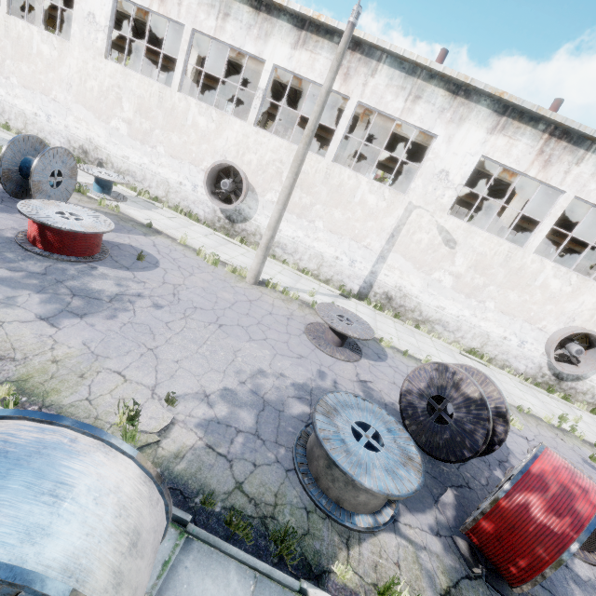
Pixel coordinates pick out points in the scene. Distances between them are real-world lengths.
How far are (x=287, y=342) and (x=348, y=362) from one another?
6.64 feet

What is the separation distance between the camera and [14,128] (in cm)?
1662

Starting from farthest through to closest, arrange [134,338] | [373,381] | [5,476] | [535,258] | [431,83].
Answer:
[535,258], [431,83], [373,381], [134,338], [5,476]

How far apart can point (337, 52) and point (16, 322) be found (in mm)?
10468

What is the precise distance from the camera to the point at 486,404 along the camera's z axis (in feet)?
19.2

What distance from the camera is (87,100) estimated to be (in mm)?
15320

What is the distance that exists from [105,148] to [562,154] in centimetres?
2133

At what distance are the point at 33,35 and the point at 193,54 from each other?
7.63m

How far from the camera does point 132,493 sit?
2172mm

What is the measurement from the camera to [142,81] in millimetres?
14477

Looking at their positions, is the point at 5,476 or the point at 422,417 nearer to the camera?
the point at 5,476

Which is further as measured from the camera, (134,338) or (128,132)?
(128,132)

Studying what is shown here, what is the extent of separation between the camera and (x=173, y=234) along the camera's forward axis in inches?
488

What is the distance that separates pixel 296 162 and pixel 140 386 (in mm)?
8044

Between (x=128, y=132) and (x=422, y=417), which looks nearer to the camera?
(x=422, y=417)

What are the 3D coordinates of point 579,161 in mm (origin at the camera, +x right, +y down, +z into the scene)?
(11248, -5447, 11898)

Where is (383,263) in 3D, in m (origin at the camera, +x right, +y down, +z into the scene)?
(4.18, -1.71, 14.60)

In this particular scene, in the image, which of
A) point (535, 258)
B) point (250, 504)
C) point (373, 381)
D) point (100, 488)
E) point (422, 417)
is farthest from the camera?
point (535, 258)

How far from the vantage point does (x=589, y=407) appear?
47.7 feet

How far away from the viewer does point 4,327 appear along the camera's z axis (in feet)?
16.9

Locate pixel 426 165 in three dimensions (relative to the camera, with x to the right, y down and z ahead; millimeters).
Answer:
(5599, -5803, 13031)

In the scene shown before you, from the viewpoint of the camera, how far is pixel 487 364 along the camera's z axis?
577 inches

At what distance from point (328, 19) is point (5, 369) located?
1535 centimetres
